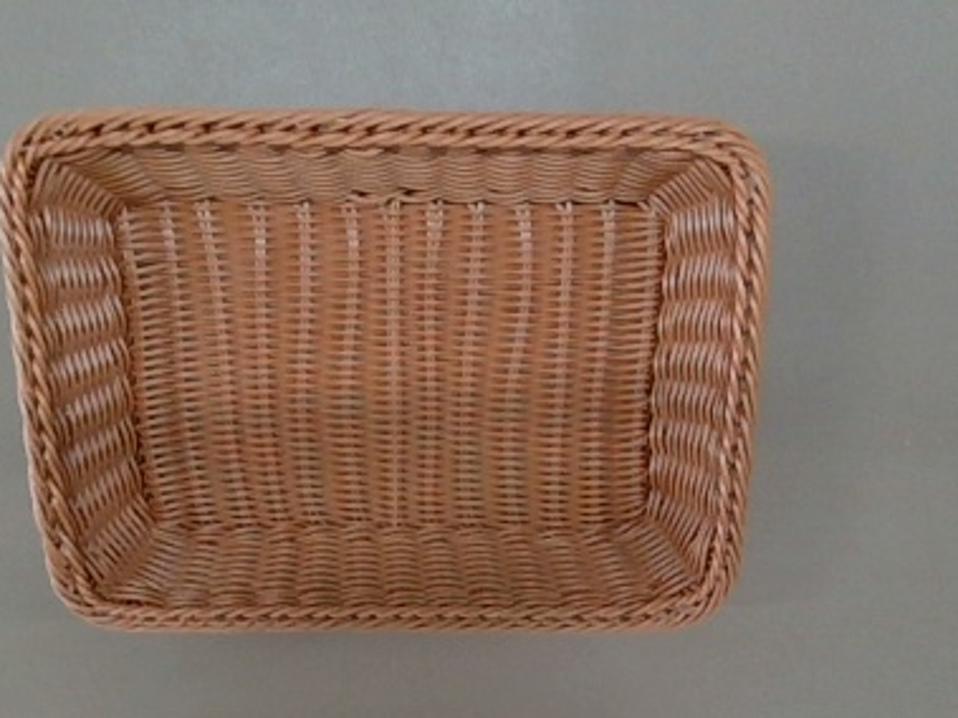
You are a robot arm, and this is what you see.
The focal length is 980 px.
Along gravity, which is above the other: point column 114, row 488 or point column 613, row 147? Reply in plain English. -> It's point column 613, row 147.
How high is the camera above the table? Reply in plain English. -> It's 513 millimetres up.
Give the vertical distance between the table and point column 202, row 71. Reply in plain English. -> Its height is 0 millimetres.
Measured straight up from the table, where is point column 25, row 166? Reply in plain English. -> It's 64 millimetres up.
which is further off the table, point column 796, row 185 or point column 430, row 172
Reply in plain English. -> Point column 430, row 172 is higher.
